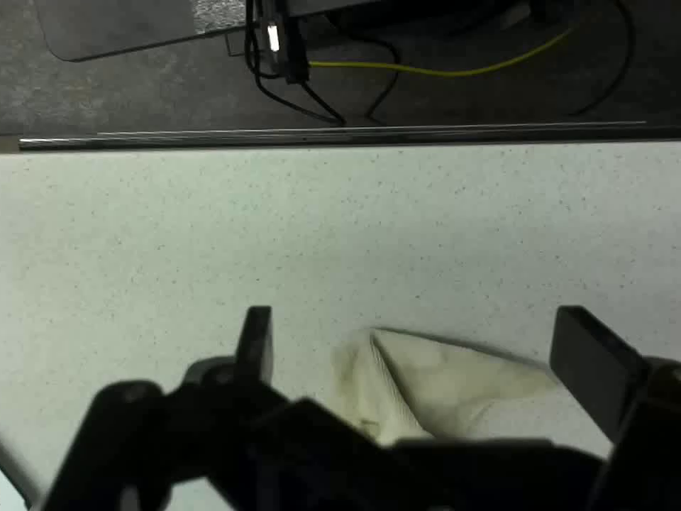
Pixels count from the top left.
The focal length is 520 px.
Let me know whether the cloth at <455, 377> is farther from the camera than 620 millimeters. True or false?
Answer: False.
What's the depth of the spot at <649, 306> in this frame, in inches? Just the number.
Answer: 15.4
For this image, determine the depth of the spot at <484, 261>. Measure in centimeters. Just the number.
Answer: 38.7
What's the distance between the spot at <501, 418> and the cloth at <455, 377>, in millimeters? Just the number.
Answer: 62
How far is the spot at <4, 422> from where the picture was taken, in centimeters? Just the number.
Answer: 44.9
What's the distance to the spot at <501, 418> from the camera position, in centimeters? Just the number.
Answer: 42.8
